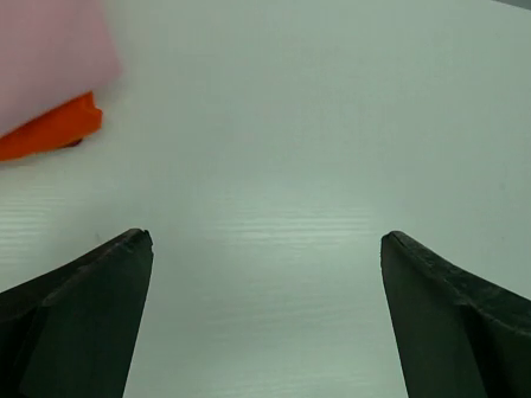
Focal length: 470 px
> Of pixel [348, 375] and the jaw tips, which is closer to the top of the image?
the jaw tips
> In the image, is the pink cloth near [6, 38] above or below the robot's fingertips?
above
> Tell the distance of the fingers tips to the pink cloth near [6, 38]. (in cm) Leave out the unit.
18.3
